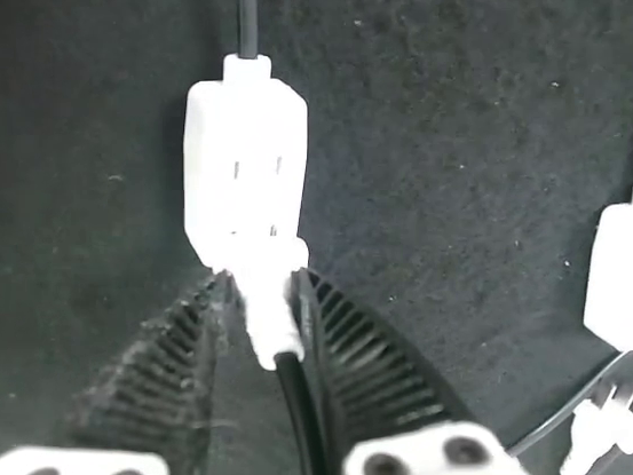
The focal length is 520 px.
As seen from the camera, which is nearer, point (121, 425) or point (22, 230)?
point (121, 425)

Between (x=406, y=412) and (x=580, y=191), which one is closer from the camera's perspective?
(x=406, y=412)

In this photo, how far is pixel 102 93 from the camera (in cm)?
13.2

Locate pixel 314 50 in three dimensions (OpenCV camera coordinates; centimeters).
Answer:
(-0.1, -4.8, 13.2)

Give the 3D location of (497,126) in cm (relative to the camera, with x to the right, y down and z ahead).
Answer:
(5.1, -3.1, 14.7)

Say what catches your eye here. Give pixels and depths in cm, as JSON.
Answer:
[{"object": "white plug", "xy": [266, 318], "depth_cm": 12.1}]

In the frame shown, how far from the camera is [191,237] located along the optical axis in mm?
145

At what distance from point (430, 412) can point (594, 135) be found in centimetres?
10.6

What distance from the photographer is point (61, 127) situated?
13.4 centimetres

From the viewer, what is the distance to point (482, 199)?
157 mm

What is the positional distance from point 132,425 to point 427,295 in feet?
0.36

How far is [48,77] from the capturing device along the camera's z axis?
128mm

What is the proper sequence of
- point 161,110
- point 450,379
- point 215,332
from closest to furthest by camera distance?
1. point 215,332
2. point 161,110
3. point 450,379

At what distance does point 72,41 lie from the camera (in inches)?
4.95

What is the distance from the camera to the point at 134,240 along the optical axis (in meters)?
0.15

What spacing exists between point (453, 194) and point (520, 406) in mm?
93

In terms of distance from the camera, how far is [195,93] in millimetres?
132

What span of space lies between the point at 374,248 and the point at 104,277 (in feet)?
0.27
